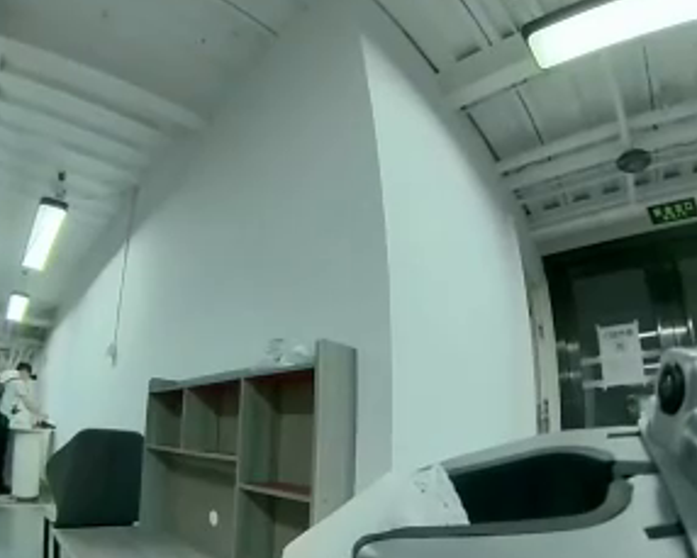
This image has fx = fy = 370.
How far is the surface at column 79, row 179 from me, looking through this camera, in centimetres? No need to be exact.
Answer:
~227 centimetres
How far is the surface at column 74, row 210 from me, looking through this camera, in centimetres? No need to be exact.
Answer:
~255 centimetres
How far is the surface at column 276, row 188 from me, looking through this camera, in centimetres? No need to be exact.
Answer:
~123 centimetres
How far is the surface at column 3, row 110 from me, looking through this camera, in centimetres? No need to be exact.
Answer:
~157 centimetres
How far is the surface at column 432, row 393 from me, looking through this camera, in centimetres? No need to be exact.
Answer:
~89 centimetres
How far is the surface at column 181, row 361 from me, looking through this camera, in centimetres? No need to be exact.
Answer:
~133 centimetres
